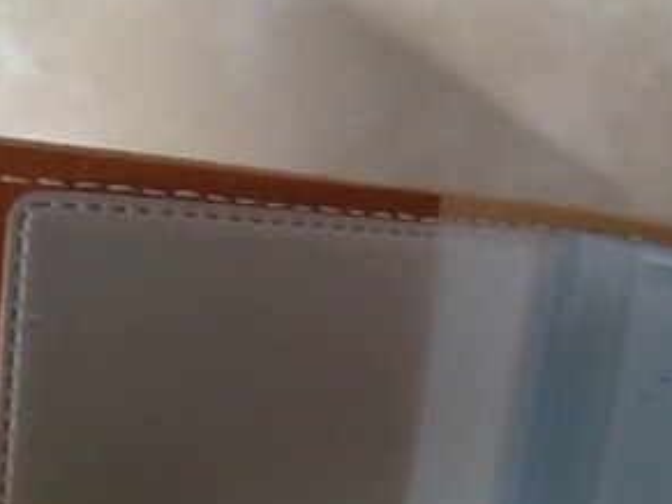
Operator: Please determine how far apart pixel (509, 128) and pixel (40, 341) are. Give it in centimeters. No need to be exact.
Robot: 6 cm.
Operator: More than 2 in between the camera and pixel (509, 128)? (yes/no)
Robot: Yes.
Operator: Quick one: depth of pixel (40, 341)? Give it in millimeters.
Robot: 85 mm.
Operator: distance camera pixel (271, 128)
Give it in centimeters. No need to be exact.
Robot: 13 cm.
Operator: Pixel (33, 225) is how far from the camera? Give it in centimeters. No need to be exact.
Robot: 8 cm.
